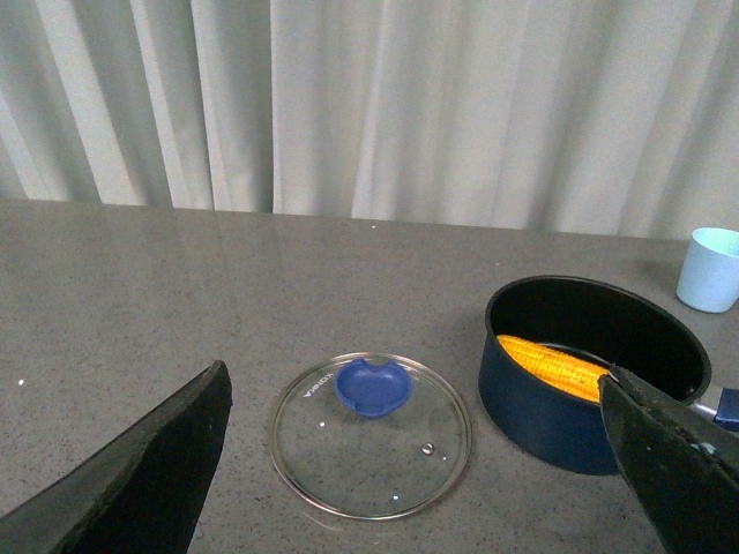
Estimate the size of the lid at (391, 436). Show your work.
Actual span ≈ 16.5 cm
Opposite edges: (270, 436), (470, 436)
Apparent span = 470 - 270 = 200 px
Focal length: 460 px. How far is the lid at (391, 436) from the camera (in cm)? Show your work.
Depth = focal length * actual span / apparent span = 460 * 16.5 / 200 = 38.0 cm
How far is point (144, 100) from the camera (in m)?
0.689
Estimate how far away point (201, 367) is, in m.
0.452
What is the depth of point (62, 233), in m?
0.710
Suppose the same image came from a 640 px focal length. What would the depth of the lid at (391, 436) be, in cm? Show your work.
Depth = focal length * actual span / apparent span = 640 * 16.5 / 200 = 52.8 cm
